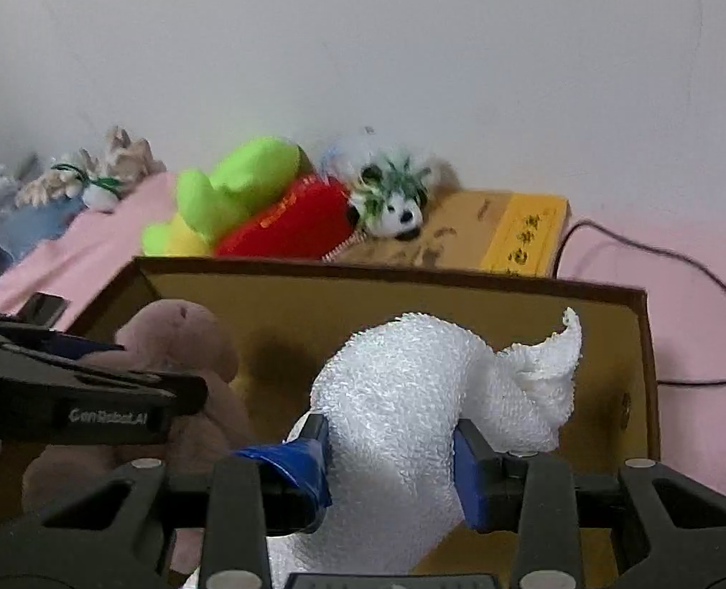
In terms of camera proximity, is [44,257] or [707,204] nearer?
[707,204]

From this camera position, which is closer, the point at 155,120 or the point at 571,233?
the point at 571,233

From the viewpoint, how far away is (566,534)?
2.54 inches

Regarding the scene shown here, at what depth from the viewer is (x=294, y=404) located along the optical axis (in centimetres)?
36.7

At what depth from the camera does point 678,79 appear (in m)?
0.365

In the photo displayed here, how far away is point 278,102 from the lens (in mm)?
568

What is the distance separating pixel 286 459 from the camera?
10.1 centimetres

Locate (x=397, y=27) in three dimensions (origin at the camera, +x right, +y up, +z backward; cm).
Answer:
(2.9, 24.8, -45.3)

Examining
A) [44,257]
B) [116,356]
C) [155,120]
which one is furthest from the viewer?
[155,120]

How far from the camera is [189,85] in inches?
23.78

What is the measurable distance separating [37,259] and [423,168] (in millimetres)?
500

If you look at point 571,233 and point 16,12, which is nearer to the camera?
point 571,233

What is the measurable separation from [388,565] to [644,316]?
0.174 meters

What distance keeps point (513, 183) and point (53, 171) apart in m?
0.658

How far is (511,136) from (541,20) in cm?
11.9

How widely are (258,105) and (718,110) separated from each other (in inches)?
18.87

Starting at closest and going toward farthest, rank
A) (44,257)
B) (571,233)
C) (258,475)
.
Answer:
(258,475)
(571,233)
(44,257)

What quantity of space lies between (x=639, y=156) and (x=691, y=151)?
5.0 centimetres

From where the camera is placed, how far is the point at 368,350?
5.91 inches

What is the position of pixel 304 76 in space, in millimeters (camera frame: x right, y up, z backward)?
(-64, 230, -532)

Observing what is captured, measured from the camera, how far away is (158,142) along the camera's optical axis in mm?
694

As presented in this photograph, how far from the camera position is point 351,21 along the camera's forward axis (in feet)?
1.538

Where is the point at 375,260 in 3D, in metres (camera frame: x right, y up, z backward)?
(0.011, 0.030, -0.474)
